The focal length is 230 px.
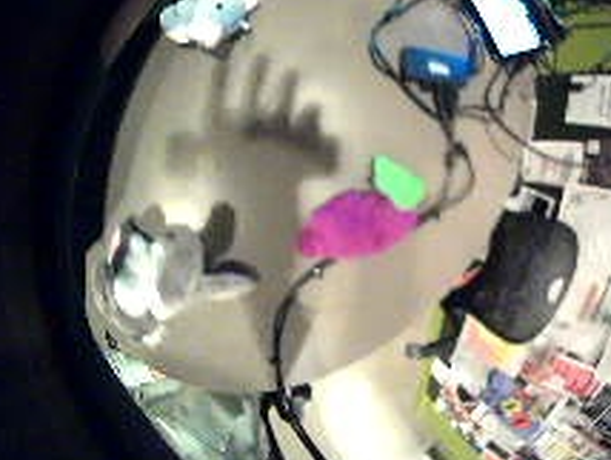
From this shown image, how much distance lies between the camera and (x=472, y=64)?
0.194 metres

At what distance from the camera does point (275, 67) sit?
0.682 ft

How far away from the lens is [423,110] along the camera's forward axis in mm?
220

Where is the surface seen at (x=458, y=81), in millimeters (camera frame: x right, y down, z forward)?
(161, -179, 195)

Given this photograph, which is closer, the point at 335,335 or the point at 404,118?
the point at 404,118

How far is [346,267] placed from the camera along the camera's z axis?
11.06 inches

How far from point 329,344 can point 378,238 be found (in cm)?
17.7

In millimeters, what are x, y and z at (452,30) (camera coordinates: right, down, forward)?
(154, -265, 185)

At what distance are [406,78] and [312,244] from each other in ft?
0.684

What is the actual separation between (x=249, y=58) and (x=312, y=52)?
6.7 centimetres

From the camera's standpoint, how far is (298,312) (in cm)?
29.5

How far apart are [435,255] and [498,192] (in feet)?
0.492

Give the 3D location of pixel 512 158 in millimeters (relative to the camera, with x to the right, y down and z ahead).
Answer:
(318, -115, 253)

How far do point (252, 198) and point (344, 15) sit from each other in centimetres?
21.8

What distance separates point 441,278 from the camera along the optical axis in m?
0.301

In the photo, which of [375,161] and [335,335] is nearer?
[375,161]

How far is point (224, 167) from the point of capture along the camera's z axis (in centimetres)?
23.6

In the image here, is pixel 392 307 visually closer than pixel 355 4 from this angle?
No

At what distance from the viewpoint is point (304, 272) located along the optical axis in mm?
275

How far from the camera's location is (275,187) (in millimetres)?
246

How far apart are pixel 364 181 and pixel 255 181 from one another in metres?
0.117
